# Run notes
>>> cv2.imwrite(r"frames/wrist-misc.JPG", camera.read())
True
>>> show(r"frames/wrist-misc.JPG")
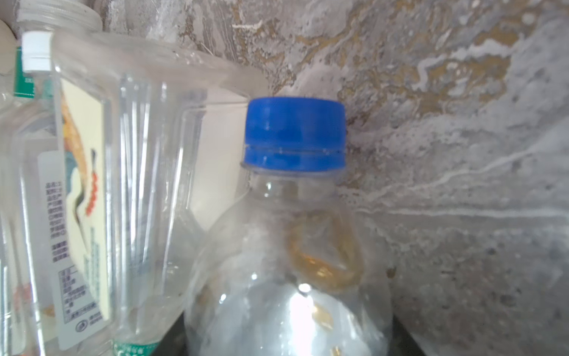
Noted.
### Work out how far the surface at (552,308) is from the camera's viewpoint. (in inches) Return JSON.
{"estimate_in": 2.9}

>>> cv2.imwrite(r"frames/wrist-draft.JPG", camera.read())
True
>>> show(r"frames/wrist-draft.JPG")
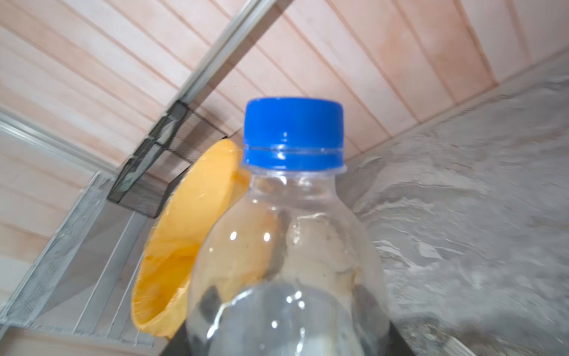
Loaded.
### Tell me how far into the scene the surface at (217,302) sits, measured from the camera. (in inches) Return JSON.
{"estimate_in": 2.6}

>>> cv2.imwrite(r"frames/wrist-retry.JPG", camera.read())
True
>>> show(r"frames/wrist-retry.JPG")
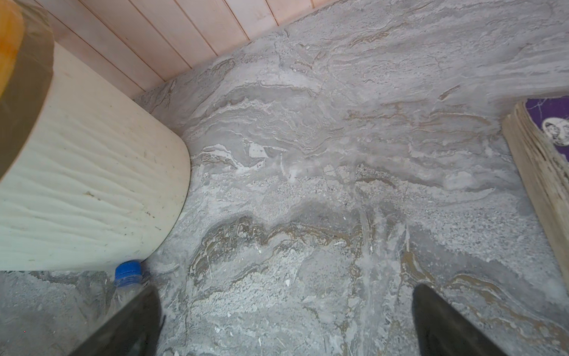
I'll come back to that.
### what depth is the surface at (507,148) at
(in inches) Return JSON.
{"estimate_in": 8.9}

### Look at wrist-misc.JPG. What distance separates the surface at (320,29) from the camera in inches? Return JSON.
{"estimate_in": 3.6}

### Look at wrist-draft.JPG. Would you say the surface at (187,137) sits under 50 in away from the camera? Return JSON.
{"estimate": true}

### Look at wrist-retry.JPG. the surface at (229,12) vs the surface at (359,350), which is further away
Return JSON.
{"estimate": "surface at (229,12)"}

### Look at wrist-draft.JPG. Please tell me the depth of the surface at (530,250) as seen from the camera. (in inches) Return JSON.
{"estimate_in": 12.3}

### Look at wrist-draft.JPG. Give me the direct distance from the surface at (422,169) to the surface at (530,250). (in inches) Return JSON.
{"estimate_in": 7.1}

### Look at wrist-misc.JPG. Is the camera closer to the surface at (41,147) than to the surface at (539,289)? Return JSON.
{"estimate": false}

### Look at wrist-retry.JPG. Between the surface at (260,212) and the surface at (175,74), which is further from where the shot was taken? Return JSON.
{"estimate": "surface at (175,74)"}

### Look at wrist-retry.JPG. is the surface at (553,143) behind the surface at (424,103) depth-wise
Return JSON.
{"estimate": false}

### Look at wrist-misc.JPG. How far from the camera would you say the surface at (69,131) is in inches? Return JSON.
{"estimate_in": 3.1}

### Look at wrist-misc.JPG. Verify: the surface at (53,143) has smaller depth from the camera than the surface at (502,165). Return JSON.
{"estimate": false}

